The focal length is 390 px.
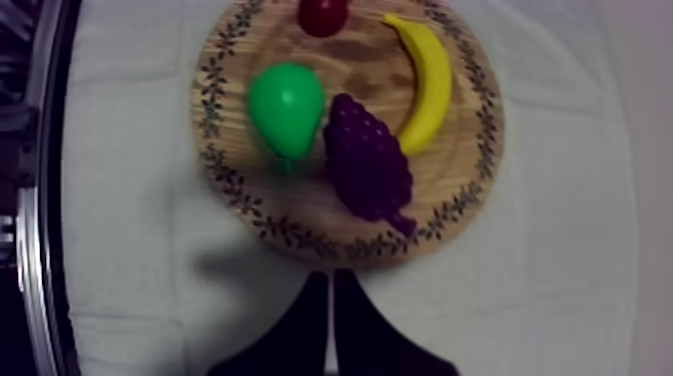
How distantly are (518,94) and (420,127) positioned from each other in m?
0.149

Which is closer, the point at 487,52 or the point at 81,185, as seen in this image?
the point at 81,185

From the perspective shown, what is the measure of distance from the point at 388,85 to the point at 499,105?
0.390 feet

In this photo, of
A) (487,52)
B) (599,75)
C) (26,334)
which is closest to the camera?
(26,334)

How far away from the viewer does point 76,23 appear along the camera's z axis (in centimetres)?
30.0

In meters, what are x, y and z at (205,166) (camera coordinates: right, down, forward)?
(-0.119, -0.019, 0.311)

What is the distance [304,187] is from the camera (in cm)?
33.2

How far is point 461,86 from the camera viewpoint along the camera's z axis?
37.1cm

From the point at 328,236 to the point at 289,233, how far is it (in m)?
0.033

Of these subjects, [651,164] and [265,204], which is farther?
[651,164]

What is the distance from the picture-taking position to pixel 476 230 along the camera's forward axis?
0.369 meters

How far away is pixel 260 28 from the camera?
13.23 inches

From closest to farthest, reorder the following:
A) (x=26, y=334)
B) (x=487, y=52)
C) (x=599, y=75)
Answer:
(x=26, y=334), (x=487, y=52), (x=599, y=75)

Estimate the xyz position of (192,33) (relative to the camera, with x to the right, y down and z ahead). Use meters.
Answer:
(-0.146, -0.147, 0.324)

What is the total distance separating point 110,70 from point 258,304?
258 millimetres

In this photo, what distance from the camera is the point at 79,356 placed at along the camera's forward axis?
0.279 metres

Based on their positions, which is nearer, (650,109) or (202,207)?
(202,207)

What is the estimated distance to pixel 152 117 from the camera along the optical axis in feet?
1.024

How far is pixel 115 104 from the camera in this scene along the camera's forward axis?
0.305 metres

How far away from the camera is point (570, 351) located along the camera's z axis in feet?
1.265

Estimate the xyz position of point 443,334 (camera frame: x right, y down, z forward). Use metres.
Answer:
(0.093, 0.142, 0.354)

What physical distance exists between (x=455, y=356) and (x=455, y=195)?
16.3cm

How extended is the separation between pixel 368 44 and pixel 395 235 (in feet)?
0.606
